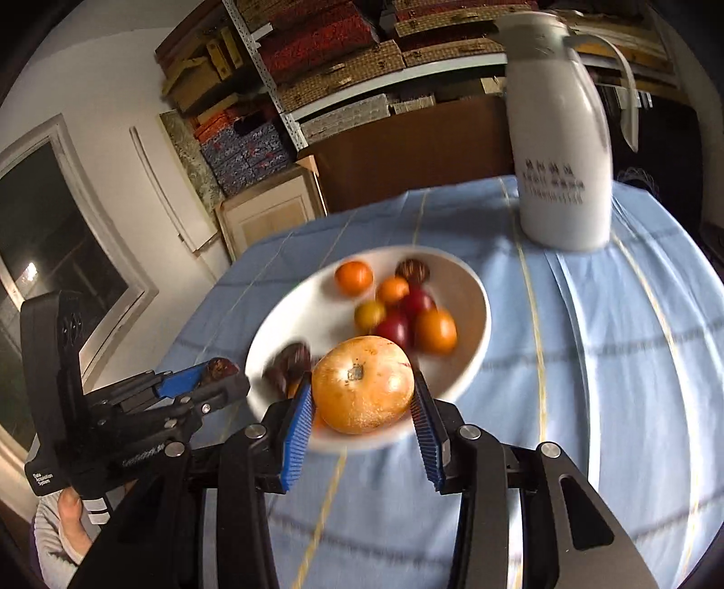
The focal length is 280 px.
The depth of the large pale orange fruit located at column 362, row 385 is 4.0 inches.
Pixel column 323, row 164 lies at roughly 42.9 inches from the camera.
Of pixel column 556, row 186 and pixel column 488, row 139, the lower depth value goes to pixel column 556, row 186.
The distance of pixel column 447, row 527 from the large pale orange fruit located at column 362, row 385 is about 5.4 inches.
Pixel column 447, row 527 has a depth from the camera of 5.5 inches.
